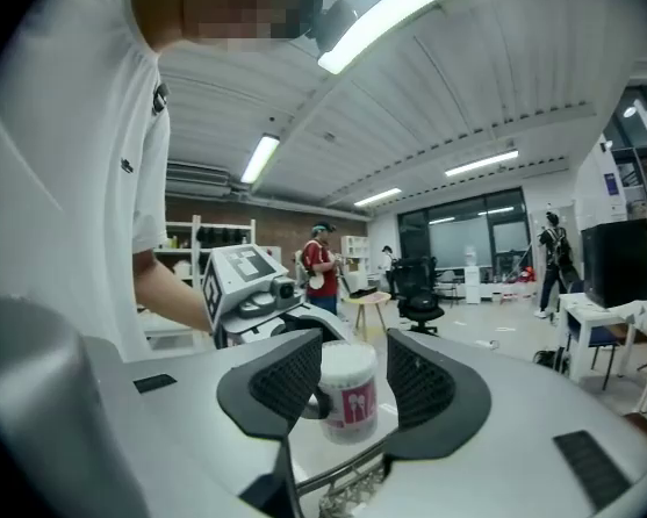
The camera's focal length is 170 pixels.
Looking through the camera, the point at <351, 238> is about 5.10 m away.
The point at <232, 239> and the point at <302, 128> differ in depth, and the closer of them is the point at <302, 128>.
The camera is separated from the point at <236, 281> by 0.16 m.
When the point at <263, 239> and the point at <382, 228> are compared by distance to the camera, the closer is the point at <263, 239>.
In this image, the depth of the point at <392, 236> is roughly 4.82 m.
